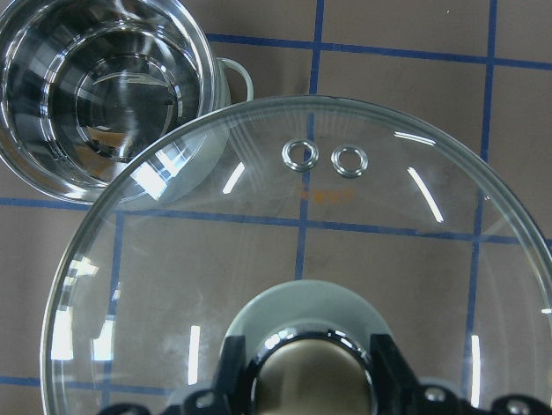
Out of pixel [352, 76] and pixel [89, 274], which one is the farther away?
pixel [352, 76]
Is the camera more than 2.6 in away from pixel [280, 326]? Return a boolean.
true
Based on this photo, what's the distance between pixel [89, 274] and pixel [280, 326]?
approximately 5 in
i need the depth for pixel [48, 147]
approximately 18 in
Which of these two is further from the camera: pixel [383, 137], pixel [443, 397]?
pixel [383, 137]
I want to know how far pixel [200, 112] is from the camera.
approximately 16 in
